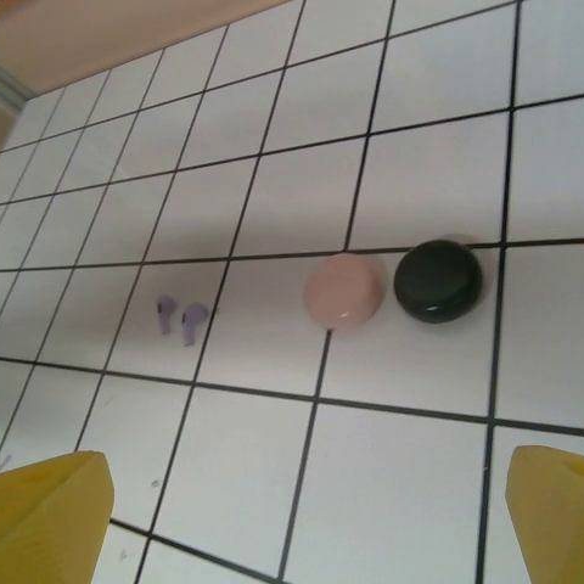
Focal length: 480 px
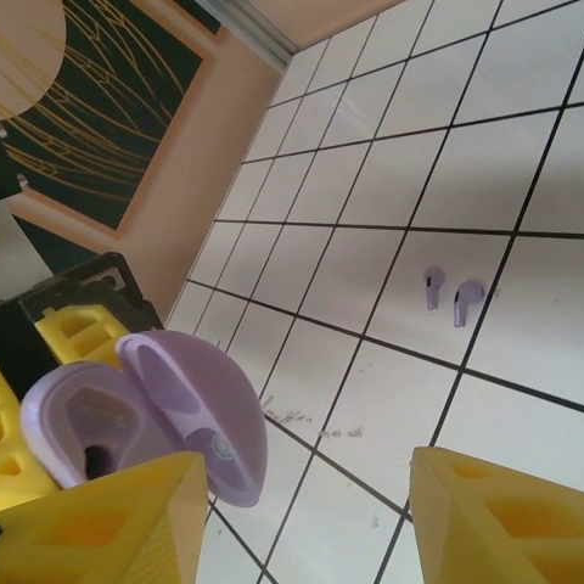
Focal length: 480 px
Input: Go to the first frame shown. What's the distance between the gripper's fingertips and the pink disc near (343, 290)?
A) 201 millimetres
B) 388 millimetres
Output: A
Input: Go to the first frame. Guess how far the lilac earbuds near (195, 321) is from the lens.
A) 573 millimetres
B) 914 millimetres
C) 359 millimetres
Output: C
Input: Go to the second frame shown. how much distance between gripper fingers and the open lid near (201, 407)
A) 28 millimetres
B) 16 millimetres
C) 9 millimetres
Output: A
